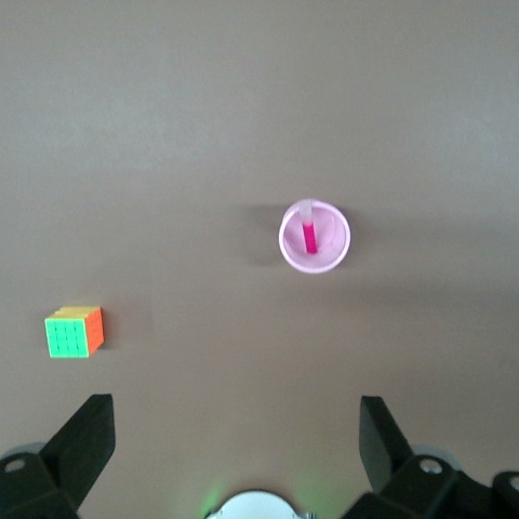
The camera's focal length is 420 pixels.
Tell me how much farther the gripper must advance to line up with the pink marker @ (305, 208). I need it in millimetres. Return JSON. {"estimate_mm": 406}
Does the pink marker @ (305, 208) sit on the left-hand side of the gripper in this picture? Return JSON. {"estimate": false}
